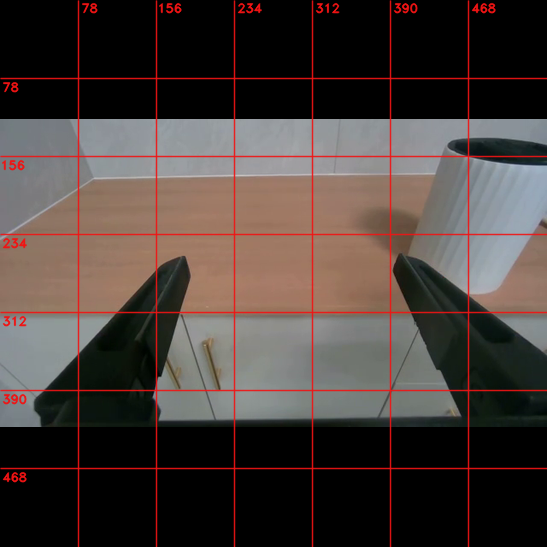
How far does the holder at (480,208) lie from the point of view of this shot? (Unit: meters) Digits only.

0.357

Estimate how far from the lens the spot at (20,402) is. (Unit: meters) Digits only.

0.618

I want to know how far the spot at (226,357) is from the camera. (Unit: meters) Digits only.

0.501

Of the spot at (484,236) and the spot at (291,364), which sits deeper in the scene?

spot at (291,364)

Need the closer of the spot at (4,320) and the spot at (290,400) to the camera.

spot at (4,320)

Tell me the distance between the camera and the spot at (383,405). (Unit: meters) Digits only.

0.655

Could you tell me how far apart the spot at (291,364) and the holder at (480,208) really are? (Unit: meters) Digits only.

0.386

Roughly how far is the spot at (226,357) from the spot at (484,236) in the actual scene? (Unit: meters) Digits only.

0.442

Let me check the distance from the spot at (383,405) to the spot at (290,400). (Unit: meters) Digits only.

0.228

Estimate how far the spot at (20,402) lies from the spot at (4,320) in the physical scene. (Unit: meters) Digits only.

0.319

